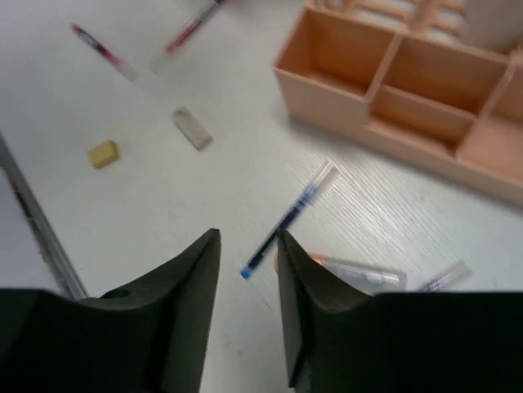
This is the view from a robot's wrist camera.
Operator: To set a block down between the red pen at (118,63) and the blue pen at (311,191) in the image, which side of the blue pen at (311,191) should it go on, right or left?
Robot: Left
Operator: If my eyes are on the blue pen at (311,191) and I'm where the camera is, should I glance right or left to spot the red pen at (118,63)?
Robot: Left
